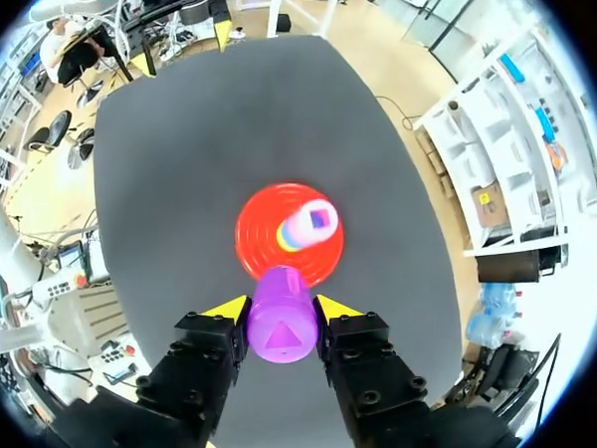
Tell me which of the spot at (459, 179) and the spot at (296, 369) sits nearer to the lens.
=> The spot at (296, 369).
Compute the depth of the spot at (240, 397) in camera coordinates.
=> 277 mm.
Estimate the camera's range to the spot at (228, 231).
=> 324 mm.
